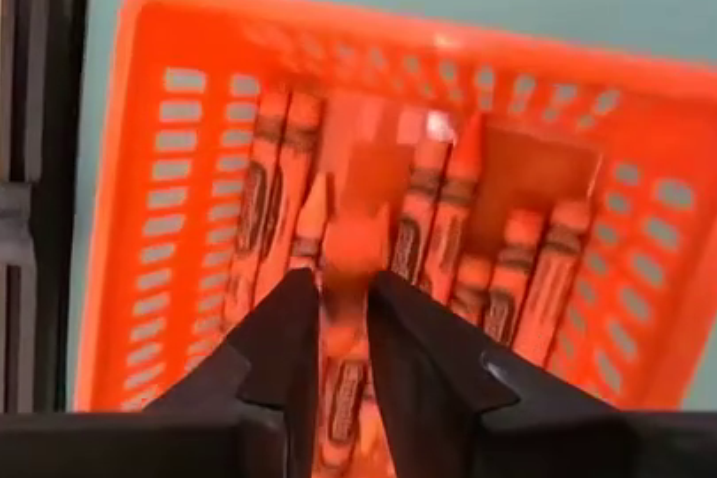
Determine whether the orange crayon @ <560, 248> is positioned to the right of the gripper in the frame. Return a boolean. true
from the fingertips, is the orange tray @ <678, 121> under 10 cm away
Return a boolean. true
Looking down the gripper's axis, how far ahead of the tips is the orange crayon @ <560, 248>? 2.0 cm
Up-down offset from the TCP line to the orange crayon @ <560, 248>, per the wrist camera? up 0.1 cm
